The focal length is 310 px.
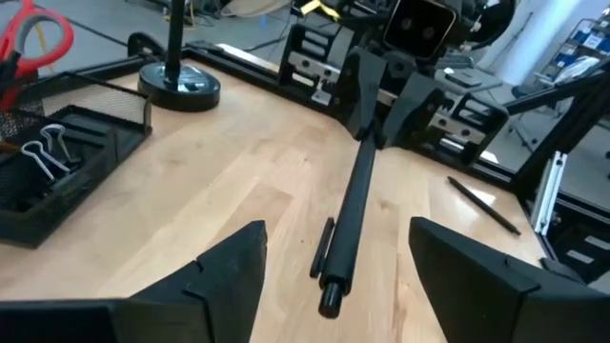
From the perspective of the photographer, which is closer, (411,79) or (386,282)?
(411,79)

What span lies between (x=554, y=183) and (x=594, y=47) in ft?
15.673

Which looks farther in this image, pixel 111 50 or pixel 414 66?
pixel 111 50

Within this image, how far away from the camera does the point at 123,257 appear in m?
0.257

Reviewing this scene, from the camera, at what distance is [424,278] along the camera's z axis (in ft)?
0.310

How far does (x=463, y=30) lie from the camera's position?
0.228 m

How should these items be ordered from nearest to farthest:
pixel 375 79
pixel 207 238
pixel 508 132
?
pixel 375 79 < pixel 207 238 < pixel 508 132

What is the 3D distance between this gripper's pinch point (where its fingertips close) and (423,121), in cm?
15.9

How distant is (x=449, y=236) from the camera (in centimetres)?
8.6

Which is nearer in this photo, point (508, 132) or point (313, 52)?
point (313, 52)

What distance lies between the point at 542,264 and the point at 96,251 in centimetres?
53.9

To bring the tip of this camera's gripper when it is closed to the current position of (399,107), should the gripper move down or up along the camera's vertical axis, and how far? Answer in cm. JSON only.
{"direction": "up", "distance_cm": 6.5}

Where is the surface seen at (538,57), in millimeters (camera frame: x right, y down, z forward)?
(3108, -1580, 4114)

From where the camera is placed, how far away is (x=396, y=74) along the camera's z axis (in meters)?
0.237

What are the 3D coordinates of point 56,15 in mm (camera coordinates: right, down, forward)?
(-211, -134, 258)

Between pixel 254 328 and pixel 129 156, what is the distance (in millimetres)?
248

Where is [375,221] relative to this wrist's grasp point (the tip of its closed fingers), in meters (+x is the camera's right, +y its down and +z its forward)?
(0.077, 0.041, 0.287)

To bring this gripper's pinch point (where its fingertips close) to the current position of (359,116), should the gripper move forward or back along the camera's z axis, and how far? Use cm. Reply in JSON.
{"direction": "forward", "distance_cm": 8.1}

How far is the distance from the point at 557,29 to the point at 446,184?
4.856m

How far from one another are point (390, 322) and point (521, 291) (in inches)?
10.05

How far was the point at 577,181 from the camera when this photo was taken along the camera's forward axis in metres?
2.860

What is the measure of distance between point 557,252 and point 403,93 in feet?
1.991

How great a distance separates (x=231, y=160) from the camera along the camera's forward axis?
409 mm

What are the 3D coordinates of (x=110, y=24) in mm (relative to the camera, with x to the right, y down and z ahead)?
(-1920, -1466, 2973)

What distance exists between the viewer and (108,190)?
31.0 cm

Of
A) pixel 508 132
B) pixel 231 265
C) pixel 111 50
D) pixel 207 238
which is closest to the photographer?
pixel 231 265

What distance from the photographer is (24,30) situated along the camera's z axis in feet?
0.825
